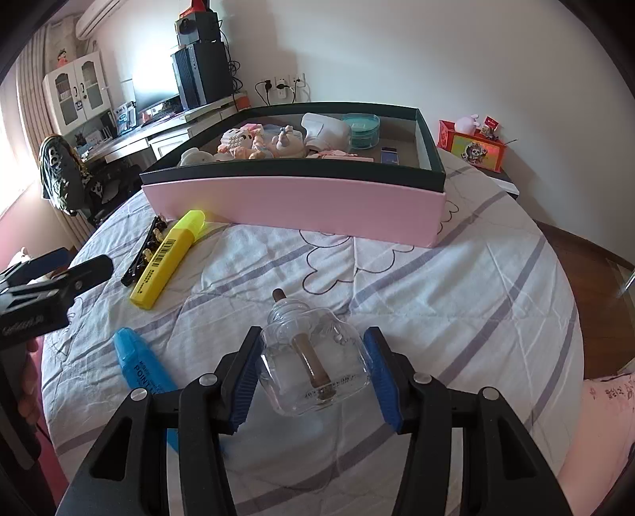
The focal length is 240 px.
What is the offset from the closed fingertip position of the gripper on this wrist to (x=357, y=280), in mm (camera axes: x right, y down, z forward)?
(26, -31, 20)

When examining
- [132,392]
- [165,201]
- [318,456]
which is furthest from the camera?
[165,201]

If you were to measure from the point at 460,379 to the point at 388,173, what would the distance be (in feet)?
0.403

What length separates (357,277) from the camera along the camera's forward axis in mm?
151

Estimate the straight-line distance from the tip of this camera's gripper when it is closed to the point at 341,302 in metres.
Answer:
0.027

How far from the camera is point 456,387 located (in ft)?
0.315

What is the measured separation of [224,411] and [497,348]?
0.138m

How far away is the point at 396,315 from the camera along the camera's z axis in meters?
0.129

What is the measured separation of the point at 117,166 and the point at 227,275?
186.9 cm

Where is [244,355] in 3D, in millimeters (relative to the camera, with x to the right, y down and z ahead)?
(-27, 33, 90)

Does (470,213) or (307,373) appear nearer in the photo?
(307,373)

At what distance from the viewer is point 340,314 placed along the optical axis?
135 mm

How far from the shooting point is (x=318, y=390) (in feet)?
0.314

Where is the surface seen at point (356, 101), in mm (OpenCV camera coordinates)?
(233, -905, 1052)

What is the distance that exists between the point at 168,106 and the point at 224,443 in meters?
1.876

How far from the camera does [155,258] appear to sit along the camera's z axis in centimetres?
16.5

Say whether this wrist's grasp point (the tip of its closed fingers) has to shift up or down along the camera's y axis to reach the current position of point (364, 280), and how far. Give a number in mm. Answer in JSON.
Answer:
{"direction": "up", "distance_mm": 32}

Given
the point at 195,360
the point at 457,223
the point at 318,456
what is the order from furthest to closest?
the point at 457,223
the point at 195,360
the point at 318,456

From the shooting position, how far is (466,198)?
0.200 metres

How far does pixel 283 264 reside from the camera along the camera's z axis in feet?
0.542

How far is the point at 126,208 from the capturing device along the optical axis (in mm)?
264

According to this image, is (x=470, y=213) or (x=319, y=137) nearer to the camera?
(x=470, y=213)

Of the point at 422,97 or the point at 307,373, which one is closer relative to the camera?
the point at 307,373

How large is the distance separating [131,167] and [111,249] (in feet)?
5.867

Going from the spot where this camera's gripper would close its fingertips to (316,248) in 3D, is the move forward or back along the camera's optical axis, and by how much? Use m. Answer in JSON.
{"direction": "forward", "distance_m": 0.043}

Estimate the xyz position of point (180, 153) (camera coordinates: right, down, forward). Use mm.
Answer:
(-161, -144, 241)

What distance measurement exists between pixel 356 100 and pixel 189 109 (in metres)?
0.889
